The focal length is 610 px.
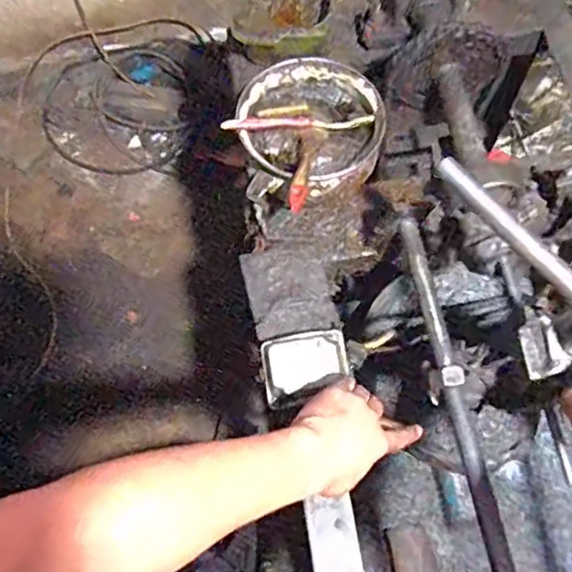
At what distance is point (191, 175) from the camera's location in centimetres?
160.3

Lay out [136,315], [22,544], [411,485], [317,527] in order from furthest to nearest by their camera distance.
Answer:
[136,315] → [411,485] → [317,527] → [22,544]

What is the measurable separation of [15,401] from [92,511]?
3.770ft

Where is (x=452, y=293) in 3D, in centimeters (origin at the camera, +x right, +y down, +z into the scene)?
(26.5, 1.2, 95.9)

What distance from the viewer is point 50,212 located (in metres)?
1.563

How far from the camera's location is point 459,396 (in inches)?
23.74

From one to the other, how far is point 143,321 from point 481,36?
105.7 centimetres

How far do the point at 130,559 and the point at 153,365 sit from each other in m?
1.159

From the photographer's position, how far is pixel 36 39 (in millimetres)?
1574

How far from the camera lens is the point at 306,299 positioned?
0.705 meters

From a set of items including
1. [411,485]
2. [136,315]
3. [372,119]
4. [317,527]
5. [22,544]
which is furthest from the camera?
[136,315]

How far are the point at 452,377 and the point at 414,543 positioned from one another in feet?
1.657

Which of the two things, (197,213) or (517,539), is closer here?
(517,539)

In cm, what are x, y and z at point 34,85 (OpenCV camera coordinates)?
(-67.7, -54.1, 164.3)

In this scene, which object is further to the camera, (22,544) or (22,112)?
(22,112)

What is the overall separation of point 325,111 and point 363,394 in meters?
0.378

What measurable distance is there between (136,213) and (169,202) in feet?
0.292

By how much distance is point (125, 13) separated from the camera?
1.569 m

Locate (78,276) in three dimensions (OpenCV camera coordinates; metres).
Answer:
(-0.509, -0.024, 1.510)

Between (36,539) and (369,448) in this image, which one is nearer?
(36,539)

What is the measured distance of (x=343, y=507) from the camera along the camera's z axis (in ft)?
2.114

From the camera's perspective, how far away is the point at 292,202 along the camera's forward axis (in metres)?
0.647

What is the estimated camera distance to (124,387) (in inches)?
57.54
